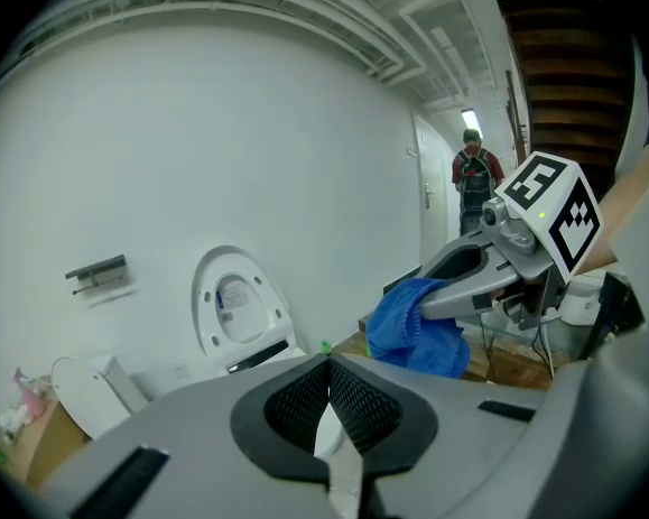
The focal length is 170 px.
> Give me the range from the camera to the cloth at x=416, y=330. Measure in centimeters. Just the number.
14.4
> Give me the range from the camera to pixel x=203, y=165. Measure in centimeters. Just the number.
66.9
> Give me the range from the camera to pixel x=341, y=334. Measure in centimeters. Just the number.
131.8
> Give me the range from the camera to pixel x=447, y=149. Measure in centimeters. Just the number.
247.4
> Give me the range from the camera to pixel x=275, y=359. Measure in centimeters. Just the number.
70.7
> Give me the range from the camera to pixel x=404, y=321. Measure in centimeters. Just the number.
13.6
